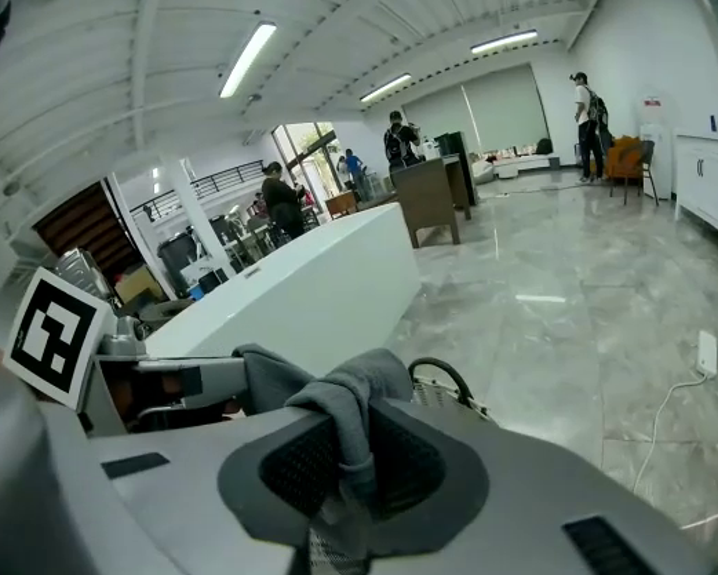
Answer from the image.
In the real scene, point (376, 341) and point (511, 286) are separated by 82.9 centimeters, point to point.
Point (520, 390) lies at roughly 56.3 centimeters from the camera.
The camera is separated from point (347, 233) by 85.6 centimeters.
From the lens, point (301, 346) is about 67.5 centimeters away.
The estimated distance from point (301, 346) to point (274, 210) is 259.8 centimeters.
